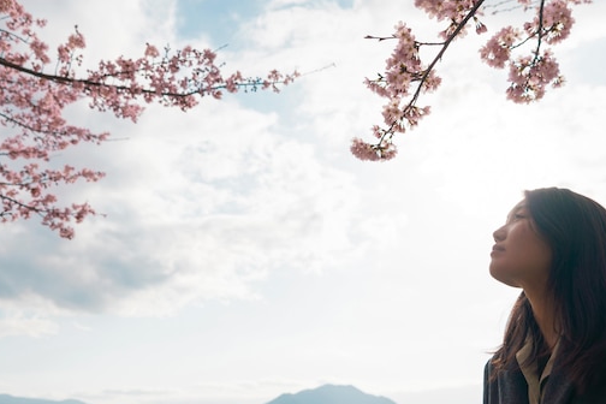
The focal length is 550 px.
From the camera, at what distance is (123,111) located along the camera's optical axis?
23.9 feet

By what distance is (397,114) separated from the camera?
3.93m

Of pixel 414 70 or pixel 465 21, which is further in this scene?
pixel 414 70

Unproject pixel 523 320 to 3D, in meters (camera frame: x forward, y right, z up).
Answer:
(2.20, 0.90, -0.48)

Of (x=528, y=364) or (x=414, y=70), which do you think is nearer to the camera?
(x=528, y=364)

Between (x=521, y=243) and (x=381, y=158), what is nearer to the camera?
(x=521, y=243)

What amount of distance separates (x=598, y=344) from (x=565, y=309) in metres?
0.22

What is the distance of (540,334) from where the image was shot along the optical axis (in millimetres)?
2060

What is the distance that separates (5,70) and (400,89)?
20.3ft

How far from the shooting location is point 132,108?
7562 mm

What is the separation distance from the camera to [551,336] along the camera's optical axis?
194 cm

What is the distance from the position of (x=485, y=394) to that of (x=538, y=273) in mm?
648

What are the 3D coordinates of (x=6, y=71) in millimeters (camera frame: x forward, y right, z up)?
(7620, -4034, 1780)

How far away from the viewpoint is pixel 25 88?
786 centimetres

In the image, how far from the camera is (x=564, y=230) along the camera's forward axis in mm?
1887

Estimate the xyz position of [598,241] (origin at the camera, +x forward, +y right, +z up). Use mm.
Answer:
(1843, 1018, -135)

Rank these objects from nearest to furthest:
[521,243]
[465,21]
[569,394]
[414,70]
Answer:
1. [569,394]
2. [521,243]
3. [465,21]
4. [414,70]

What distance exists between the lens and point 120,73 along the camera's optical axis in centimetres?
649

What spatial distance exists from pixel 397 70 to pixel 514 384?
7.47 ft

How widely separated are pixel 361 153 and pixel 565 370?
2785 mm

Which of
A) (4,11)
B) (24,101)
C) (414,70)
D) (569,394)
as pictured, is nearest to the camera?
(569,394)

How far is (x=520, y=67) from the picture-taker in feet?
12.0

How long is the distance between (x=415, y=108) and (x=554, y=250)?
217cm
